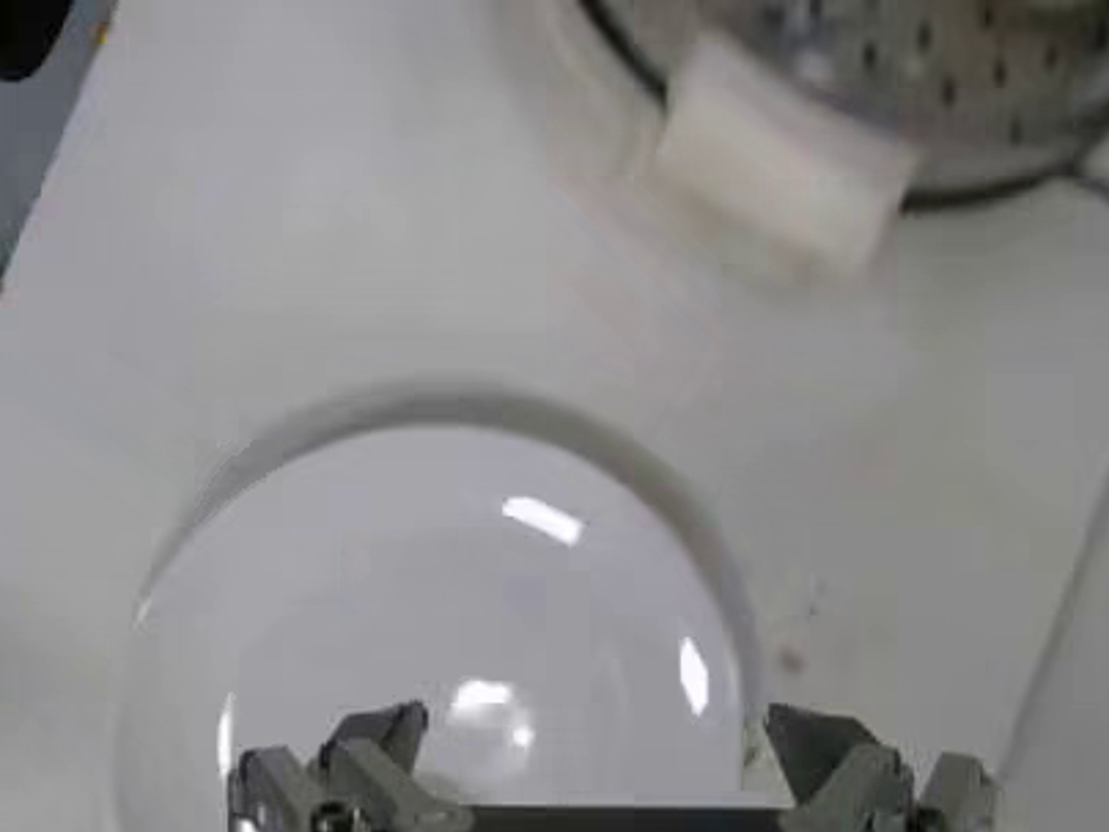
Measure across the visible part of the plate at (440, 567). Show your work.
Real span ≈ 30.4 cm
Edges: (116, 802), (685, 549)
Span in pixels = √((685 - 116)² + (802 - 549)²) = 623 px
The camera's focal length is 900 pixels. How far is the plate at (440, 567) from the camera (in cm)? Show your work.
Distance = focal length × real span / span in pixels = 900 × 30.4 / 623 = 43.9 cm
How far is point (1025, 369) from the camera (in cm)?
50.2
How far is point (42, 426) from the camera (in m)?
0.416
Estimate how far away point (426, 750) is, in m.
0.450
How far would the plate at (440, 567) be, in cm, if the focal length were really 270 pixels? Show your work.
Distance = focal length × real span / span in pixels = 270 × 30.4 / 623 = 13.2 cm
